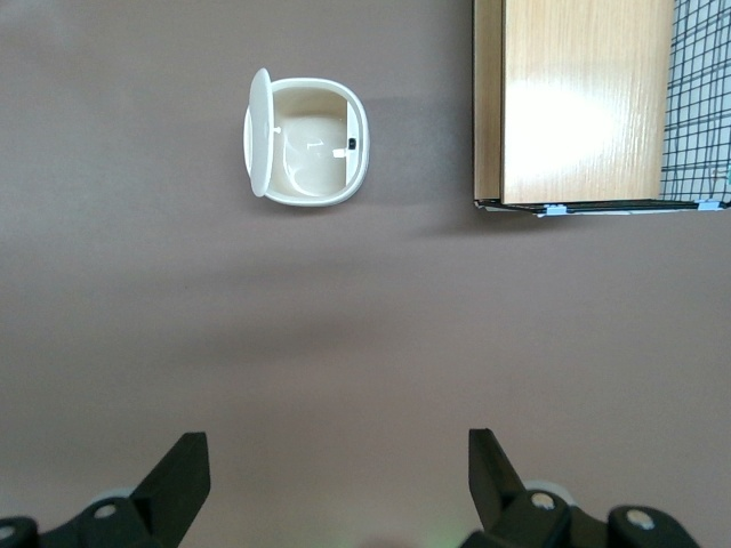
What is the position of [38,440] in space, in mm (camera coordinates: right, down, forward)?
(-526, 262, 690)

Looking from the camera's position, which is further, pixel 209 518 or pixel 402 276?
pixel 209 518

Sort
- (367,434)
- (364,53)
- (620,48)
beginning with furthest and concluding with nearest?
(367,434) → (364,53) → (620,48)

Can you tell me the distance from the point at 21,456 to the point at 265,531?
0.408 m

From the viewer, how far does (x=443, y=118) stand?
1.906ft

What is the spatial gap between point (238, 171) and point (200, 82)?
0.411 feet

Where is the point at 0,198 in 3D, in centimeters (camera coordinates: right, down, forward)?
(-52.7, -11.0, 62.1)

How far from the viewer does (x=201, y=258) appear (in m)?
0.628

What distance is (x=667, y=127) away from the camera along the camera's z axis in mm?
422

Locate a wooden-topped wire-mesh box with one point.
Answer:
[584,104]

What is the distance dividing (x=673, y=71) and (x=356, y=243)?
396 mm

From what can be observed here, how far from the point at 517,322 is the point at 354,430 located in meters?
0.292

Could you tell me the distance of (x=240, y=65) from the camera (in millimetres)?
578

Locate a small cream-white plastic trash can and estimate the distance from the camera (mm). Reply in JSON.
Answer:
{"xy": [305, 143], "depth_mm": 589}

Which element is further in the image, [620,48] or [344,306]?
[344,306]

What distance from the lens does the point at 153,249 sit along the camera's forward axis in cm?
62.8

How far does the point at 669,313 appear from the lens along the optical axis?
61.8 centimetres

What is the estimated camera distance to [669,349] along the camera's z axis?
24.71 inches

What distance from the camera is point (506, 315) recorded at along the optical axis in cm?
62.7
